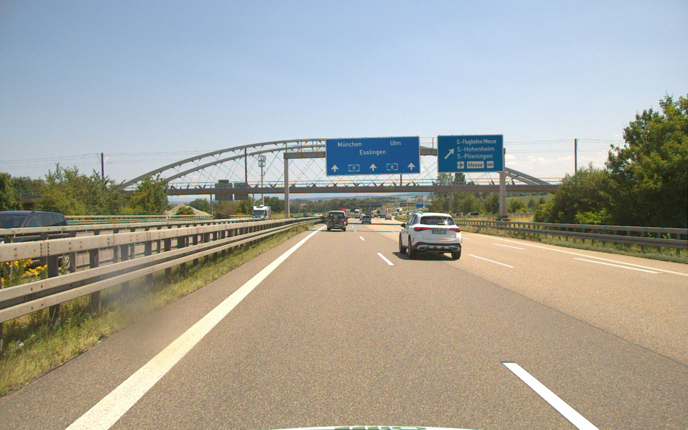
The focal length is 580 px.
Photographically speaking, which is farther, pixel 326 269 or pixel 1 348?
pixel 326 269

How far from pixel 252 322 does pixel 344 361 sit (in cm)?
258

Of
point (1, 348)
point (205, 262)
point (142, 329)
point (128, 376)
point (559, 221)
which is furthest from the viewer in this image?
point (559, 221)

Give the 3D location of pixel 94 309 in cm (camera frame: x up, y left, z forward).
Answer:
(-141, 388, 881)

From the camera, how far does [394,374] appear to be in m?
5.72

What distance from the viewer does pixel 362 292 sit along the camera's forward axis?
466 inches

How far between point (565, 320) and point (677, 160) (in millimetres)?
21892

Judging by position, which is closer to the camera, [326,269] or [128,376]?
[128,376]

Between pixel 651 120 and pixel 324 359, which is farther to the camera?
pixel 651 120

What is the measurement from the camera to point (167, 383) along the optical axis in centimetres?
537

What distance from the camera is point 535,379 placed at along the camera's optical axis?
558cm

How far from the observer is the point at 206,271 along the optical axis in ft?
48.6

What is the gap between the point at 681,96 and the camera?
1230 inches

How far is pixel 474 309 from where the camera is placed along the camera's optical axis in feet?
32.3

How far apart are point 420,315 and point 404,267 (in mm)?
8579

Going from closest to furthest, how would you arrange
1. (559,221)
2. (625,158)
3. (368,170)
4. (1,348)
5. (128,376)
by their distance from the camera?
(128,376) < (1,348) < (625,158) < (559,221) < (368,170)

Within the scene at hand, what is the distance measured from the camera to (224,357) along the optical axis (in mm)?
6314

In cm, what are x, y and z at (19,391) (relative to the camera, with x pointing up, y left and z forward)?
(-149, 286, 502)

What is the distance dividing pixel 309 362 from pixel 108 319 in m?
4.00

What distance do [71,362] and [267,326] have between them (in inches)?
103

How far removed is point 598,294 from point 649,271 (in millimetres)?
6896

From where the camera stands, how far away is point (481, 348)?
274 inches

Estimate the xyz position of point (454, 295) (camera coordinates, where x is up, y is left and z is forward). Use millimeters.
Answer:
(-1602, -2082, 11539)
